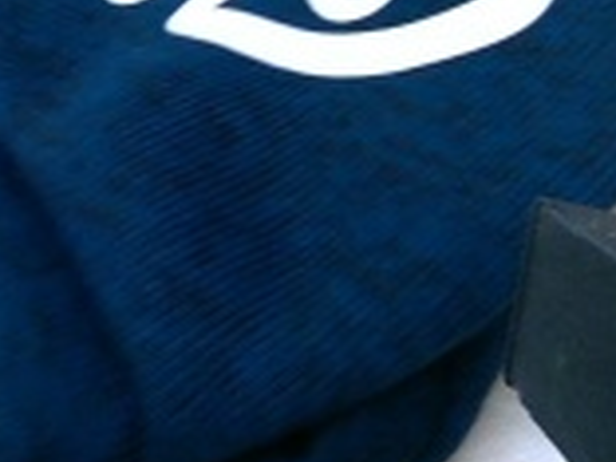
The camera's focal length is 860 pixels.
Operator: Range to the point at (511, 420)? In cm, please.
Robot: The point at (511, 420) sits about 17 centimetres away.
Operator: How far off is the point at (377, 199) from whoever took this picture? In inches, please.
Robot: 6 inches.
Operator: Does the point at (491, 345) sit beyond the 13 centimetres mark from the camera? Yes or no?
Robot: Yes.
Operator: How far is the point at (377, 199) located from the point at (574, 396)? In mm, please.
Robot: My estimate is 60 millimetres.
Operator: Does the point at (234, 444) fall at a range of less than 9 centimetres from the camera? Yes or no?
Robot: No.
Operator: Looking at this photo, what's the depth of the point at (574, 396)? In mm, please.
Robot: 95 millimetres from the camera.
